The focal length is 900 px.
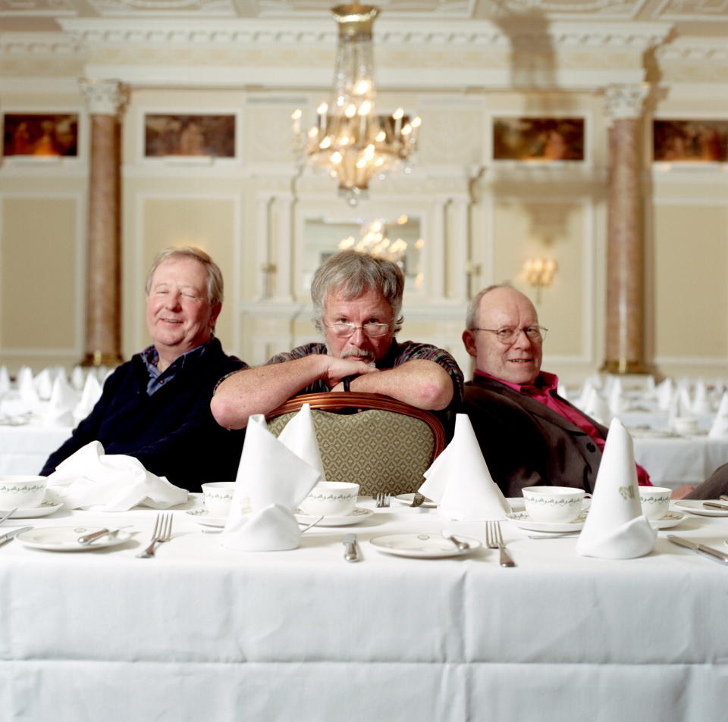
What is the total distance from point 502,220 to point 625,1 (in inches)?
117

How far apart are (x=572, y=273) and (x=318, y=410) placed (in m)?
9.92

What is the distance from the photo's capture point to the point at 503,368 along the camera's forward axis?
10.5 ft

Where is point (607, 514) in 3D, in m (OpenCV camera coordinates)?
(0.43, 0.27, 1.60)

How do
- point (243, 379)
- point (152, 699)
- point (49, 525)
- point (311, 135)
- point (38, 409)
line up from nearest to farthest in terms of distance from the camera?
point (152, 699), point (49, 525), point (243, 379), point (38, 409), point (311, 135)

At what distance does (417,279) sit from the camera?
1176 cm

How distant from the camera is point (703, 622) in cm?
148

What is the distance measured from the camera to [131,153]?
38.9 feet

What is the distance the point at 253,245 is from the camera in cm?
1187

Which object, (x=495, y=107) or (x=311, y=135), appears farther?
(x=495, y=107)

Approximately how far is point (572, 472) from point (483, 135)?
945 cm

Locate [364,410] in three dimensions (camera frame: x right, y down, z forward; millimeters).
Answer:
(1, 136, 2471)

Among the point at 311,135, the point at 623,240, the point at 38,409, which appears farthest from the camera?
the point at 623,240

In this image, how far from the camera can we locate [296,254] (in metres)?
11.9

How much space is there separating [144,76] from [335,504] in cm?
1060

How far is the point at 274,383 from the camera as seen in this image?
2521 mm

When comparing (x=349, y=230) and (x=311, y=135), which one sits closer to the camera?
(x=311, y=135)

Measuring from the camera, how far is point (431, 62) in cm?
1141

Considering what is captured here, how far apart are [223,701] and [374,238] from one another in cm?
1028

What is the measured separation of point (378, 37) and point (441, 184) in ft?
6.56

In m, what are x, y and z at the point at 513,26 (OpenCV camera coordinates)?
(1.87, -4.17, 11.17)

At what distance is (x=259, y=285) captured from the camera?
38.7ft
